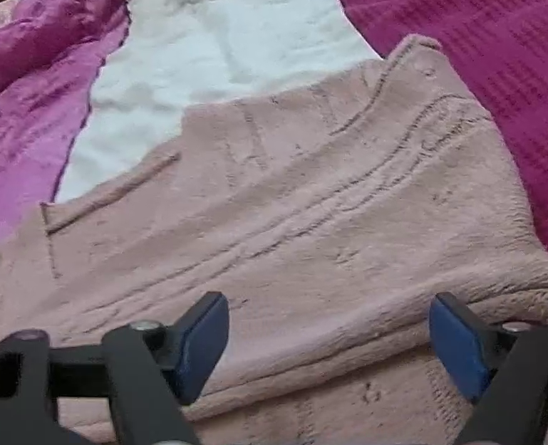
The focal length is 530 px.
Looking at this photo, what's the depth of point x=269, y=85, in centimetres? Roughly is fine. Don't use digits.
Thirty-six centimetres
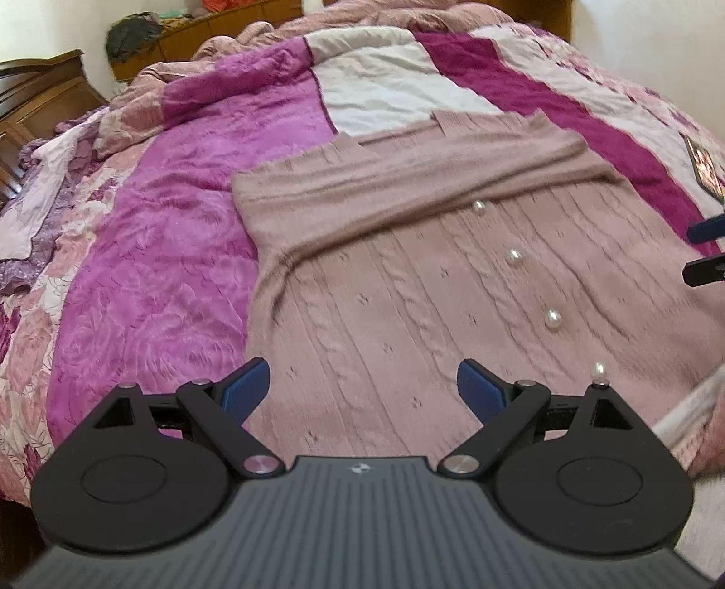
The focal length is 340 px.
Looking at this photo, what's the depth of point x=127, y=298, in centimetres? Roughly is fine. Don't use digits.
Thirty centimetres
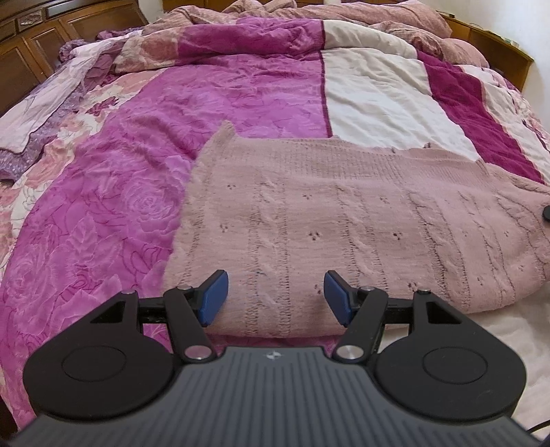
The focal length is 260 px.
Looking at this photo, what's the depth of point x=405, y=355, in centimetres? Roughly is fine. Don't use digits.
Five centimetres
